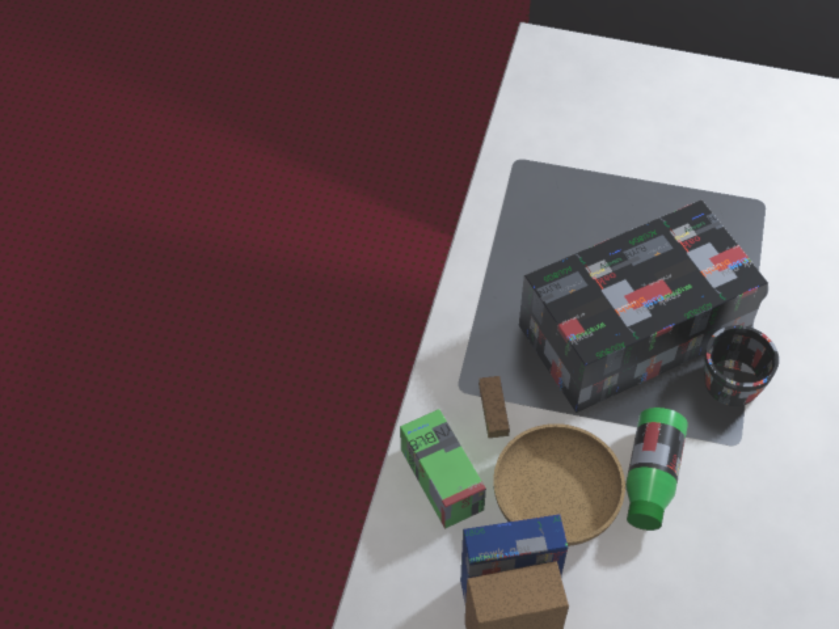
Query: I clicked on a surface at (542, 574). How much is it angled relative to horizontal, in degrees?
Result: roughly 0 degrees
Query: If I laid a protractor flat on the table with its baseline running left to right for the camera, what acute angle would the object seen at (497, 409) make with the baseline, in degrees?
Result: roughly 83 degrees
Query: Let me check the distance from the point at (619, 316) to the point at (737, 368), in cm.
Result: roughly 14.5 centimeters
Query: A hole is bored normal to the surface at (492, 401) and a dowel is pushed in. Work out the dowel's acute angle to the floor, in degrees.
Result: roughly 89 degrees
